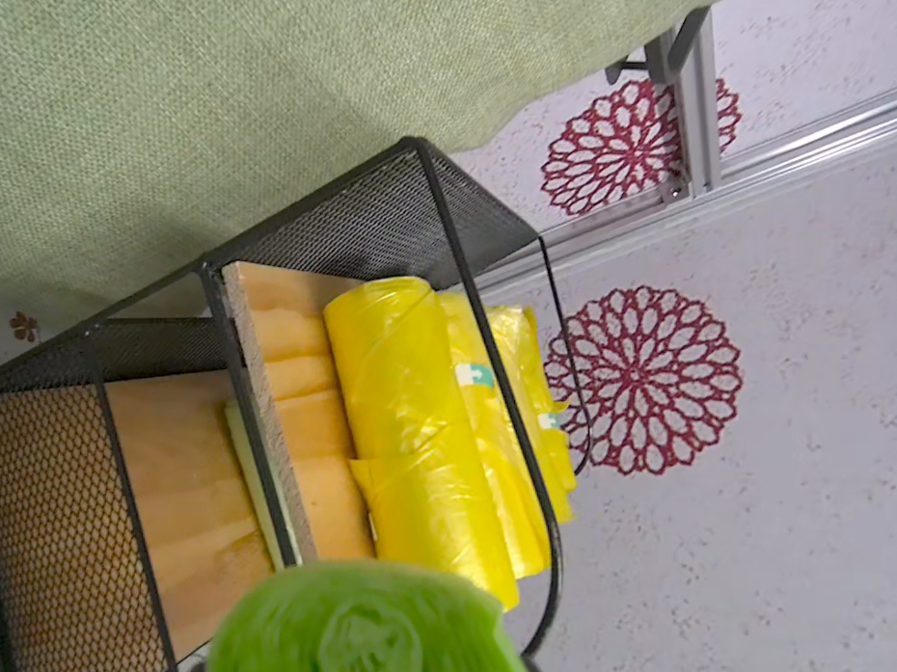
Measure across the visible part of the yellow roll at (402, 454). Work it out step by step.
Physical size: about 5.0 cm
Endpoints: (353, 468), (475, 436)
Apparent size = sqrt((475 - 353)^2 + (468 - 436)^2) = 126 px
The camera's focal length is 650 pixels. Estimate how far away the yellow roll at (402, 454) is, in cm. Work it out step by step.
Depth = focal length * physical size / apparent size = 650 * 5.0 / 126 = 25.8 cm
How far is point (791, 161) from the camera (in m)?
0.701
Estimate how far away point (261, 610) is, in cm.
7.4
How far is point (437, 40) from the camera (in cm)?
25.7
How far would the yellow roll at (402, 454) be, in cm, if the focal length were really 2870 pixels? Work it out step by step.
Depth = focal length * physical size / apparent size = 2870 * 5.0 / 126 = 113.9 cm
